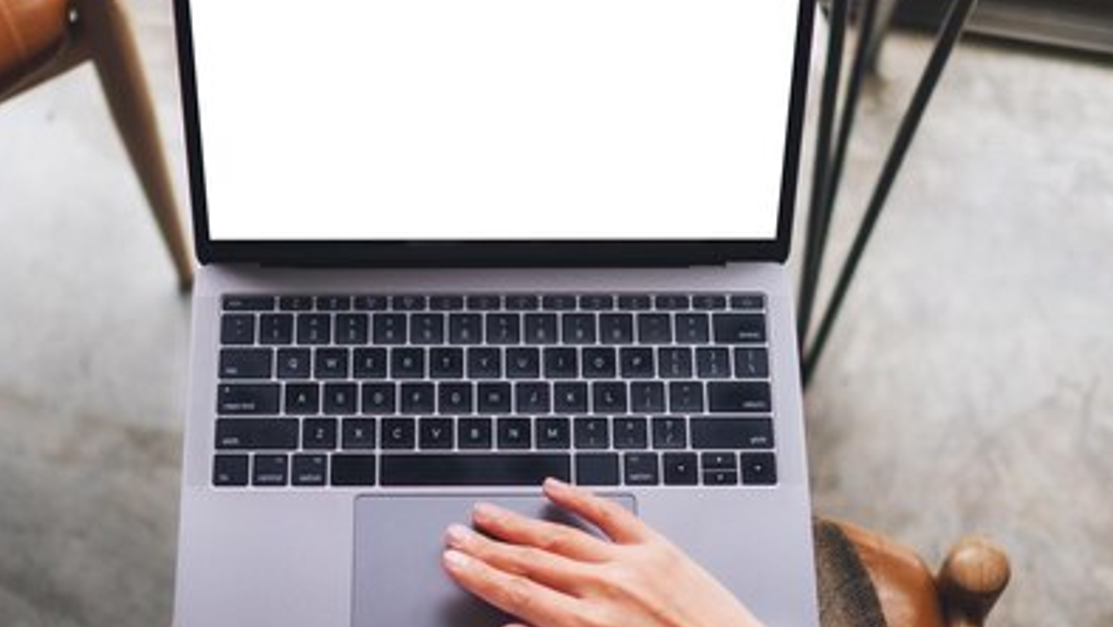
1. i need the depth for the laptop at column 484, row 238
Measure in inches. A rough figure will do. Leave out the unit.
34
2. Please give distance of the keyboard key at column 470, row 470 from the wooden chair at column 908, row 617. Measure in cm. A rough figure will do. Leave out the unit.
25
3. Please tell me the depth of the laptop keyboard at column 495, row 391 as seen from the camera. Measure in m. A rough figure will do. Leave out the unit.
0.86
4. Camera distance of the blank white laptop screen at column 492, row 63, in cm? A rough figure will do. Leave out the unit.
83
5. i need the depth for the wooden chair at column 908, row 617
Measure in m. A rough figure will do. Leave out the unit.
0.90
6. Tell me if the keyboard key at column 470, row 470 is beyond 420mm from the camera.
yes
